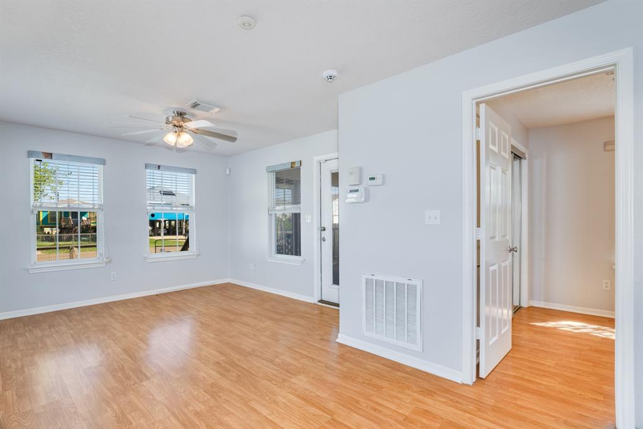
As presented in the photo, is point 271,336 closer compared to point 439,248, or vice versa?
point 439,248

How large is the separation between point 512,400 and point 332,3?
9.44 feet

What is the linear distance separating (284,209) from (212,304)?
6.24 feet

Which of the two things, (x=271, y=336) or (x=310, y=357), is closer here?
(x=310, y=357)

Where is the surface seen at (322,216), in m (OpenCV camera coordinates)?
(0.01, 0.03, 4.93)

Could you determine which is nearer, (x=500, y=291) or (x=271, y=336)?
(x=500, y=291)

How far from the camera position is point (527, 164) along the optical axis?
447 centimetres

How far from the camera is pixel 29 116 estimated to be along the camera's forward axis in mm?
3881

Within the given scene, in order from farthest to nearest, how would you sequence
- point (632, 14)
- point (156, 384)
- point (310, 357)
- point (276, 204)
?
point (276, 204) → point (310, 357) → point (156, 384) → point (632, 14)

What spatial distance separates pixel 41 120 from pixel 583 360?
656 cm

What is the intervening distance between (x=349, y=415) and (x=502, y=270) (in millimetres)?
1869

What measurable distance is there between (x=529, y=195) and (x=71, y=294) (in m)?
6.78

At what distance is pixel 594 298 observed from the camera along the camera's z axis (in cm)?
409

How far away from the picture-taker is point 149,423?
78.8 inches

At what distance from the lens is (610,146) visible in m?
3.96

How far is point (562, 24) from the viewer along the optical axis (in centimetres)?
205

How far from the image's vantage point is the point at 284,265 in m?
5.39

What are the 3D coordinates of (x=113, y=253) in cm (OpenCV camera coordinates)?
(-329, 61, 499)

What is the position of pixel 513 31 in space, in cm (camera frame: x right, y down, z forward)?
(133, -127, 219)

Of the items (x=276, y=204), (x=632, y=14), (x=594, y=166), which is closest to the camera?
(x=632, y=14)

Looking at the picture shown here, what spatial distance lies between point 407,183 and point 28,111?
4410mm

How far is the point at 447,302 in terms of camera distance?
8.34 feet

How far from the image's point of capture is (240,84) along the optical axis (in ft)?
9.95
